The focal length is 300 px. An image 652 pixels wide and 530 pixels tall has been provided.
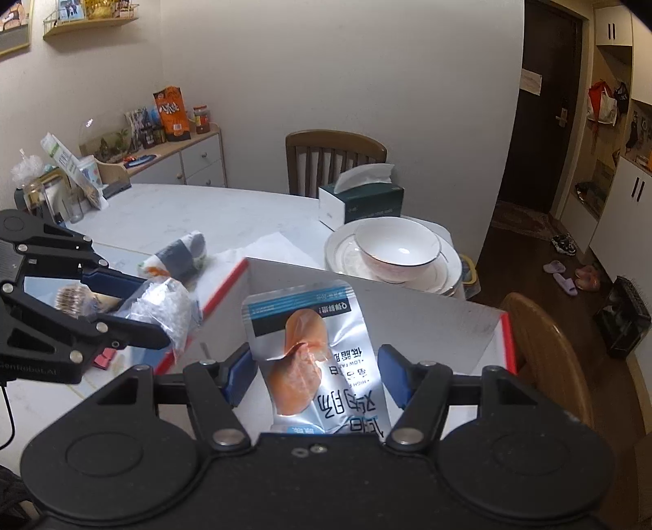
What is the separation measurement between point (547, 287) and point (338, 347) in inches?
81.57

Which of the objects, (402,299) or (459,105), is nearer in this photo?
(402,299)

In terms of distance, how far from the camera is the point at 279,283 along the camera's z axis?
330mm

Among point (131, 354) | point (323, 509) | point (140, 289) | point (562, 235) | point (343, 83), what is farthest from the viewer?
point (562, 235)

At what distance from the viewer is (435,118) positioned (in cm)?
101.4

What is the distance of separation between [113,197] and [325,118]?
87.9 cm

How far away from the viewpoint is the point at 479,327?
10.94 inches

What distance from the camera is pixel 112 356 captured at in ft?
1.094

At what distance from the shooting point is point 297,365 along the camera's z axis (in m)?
0.140

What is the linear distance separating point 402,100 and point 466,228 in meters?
0.632

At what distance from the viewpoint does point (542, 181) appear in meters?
2.213

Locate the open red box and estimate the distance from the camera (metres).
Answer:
(428, 322), 0.297 metres

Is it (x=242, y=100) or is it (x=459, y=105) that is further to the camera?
(x=242, y=100)

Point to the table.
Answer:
[183,216]

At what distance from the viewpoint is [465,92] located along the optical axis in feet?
2.972

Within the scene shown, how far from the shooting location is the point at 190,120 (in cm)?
122.0

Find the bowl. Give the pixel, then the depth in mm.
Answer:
(397, 247), 420 mm

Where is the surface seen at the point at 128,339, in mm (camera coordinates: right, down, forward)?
(-107, 34, 144)

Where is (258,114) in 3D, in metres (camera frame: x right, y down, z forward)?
(-0.277, -0.738, 1.210)

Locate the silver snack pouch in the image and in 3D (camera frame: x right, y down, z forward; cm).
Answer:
(318, 359), at (-0.1, 3.9, 14.3)

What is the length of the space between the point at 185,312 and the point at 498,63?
50.43 inches
